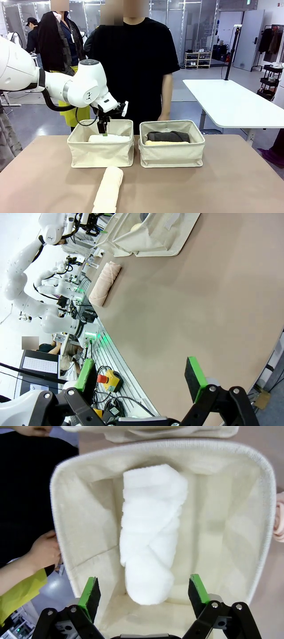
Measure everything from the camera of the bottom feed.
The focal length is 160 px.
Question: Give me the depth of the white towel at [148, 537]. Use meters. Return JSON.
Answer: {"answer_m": 0.206}

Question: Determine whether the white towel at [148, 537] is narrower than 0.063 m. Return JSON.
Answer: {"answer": false}

